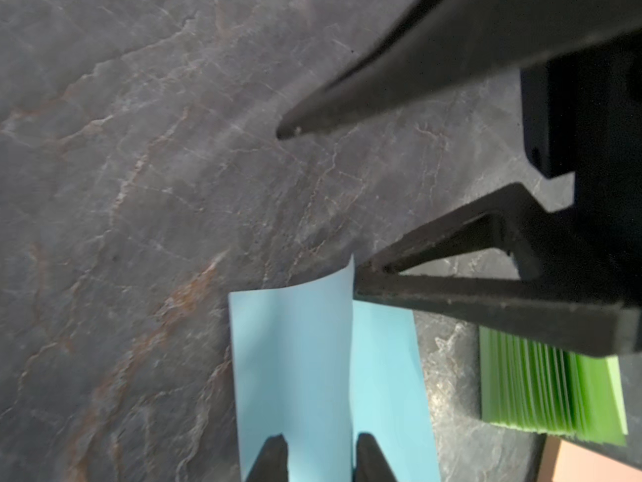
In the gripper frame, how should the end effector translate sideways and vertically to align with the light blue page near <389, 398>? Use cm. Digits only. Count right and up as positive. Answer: 3.5, -3.1
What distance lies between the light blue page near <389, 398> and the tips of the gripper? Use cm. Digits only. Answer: 6.6
